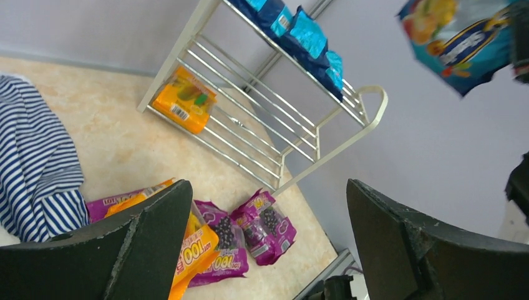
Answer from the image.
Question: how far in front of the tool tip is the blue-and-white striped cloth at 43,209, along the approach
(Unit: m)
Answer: I'd say 0.111 m.

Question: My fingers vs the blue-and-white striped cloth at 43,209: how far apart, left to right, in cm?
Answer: Close to 34.3 cm to the left.

